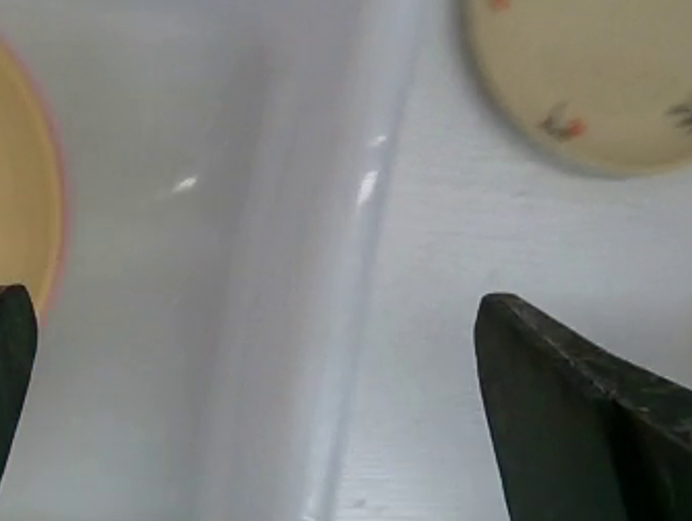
1. Compare the spot at (647, 333) with the spot at (13, 79): which one is closer to the camera? Answer in a sentence.
The nearer to the camera, of the spot at (647, 333) and the spot at (13, 79), is the spot at (13, 79).
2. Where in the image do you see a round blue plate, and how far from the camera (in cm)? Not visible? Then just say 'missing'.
missing
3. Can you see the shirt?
No
